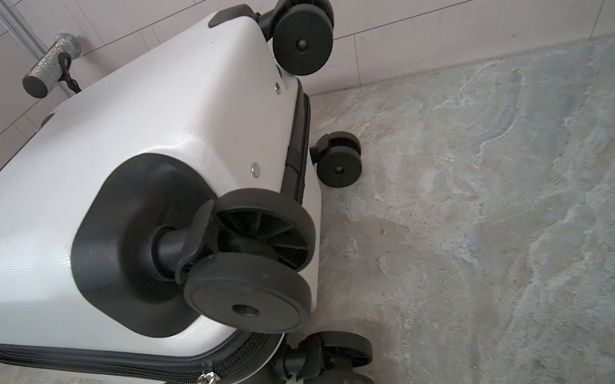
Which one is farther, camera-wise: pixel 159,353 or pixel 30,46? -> pixel 30,46
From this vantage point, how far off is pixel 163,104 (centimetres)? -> 19.3
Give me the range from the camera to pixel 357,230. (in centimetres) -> 35.7
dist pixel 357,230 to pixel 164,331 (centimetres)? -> 25.4
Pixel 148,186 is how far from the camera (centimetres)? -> 13.6
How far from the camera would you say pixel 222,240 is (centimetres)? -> 13.8
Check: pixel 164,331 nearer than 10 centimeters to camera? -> nope
